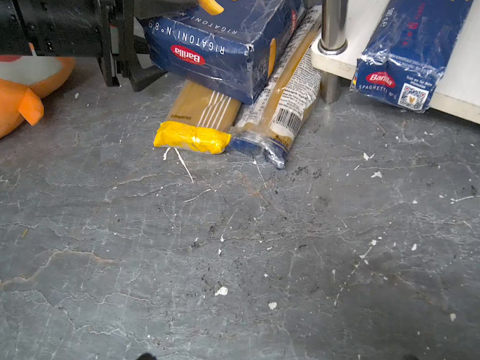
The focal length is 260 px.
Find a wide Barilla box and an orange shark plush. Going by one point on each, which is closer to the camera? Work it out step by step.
Wide Barilla box: at (403, 58), depth ≈ 20.3 cm
Orange shark plush: at (3, 96), depth ≈ 34.9 cm
Depths: 20.3 < 34.9
Closer to the camera: wide Barilla box
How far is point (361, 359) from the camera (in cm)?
22.2
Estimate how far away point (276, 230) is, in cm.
27.6
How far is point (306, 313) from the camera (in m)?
0.241
